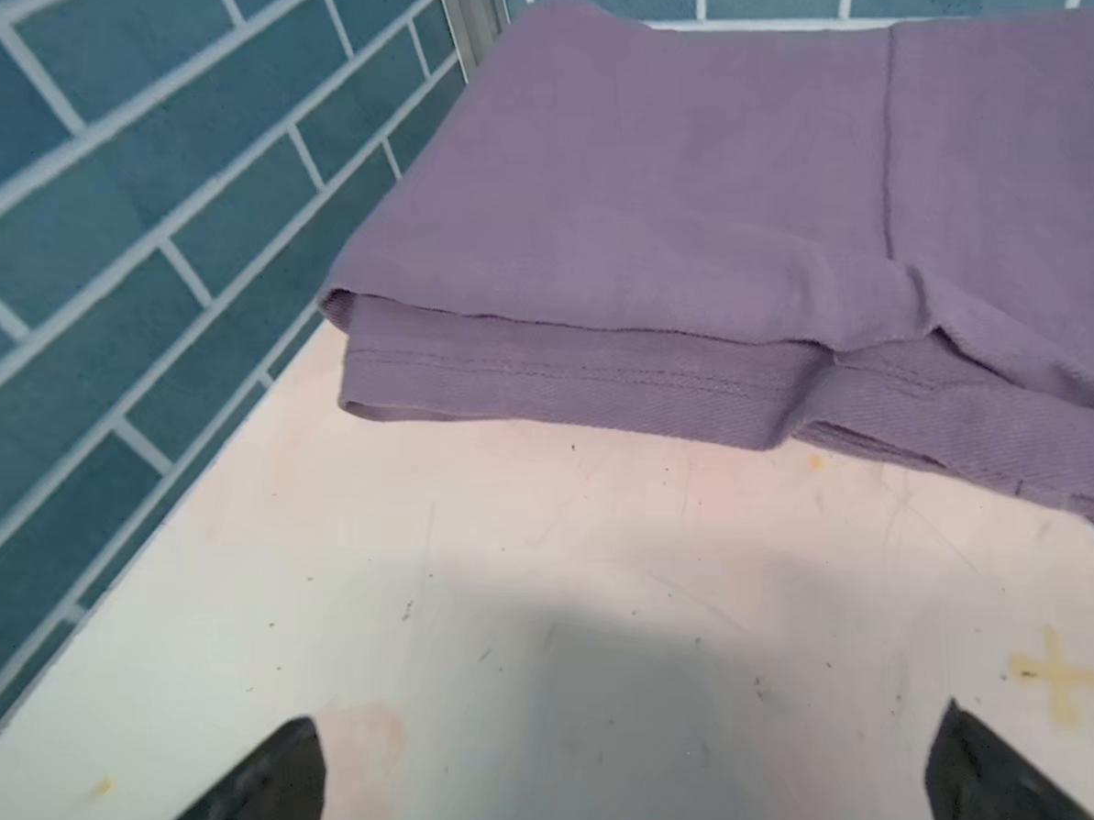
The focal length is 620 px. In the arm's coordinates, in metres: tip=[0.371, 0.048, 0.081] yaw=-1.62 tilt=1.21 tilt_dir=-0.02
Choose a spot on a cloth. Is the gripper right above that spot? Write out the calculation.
Cloth: at (917, 243)
Where the gripper would land: (657, 803)
Error right in the picture ≈ 0.102 m
Error up in the picture ≈ 0.154 m
Picture right, in the arm's axes = (cos(yaw), sin(yaw)) = (cos(-1.62), sin(-1.62)) = (-0.049, -0.999)
Picture up, in the arm's axes = (-sin(yaw), cos(yaw)) = (0.999, -0.049)
Move = error right × picture right + error up × picture up = 0.102 × (-0.049, -0.999) + 0.154 × (0.999, -0.049) = (0.149, -0.109) m
Target = tip + move = (0.371, 0.048) + (0.149, -0.109) = (0.520, -0.061) m
Distance to move = √(0.149² + (-0.109)²) = 0.185 m
Lined up (within 0.02 m)? 0.185 ≥ 0.02, so no
